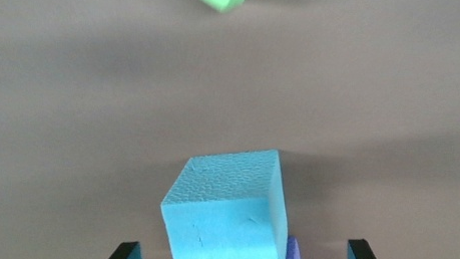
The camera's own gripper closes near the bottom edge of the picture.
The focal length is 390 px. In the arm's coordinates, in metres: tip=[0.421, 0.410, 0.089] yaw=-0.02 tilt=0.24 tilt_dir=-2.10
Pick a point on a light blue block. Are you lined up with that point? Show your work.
Light blue block: at (225, 235)
Going straight down, the gripper lands at: (257, 200)
Offset right in the picture ≈ -0.017 m
Offset up in the picture ≈ -0.020 m
Picture right, in the arm's axes = (cos(yaw), sin(yaw)) = (cos(-0.02), sin(-0.02)) = (1.000, -0.020)
Picture up, in the arm's axes = (-sin(yaw), cos(yaw)) = (0.020, 1.000)
Move = offset right * picture right + offset up * picture up = -0.017 * (1.000, -0.020) + (-0.020) * (0.020, 1.000) = (-0.017, -0.020) m
Target = tip + move = (0.421, 0.410) + (-0.017, -0.020) = (0.404, 0.390) m
Length of the move = sqrt((-0.017)^2 + (-0.020)^2) = 0.026 m
Lined up (within 0.02 m)? 0.026 >= 0.02, so no
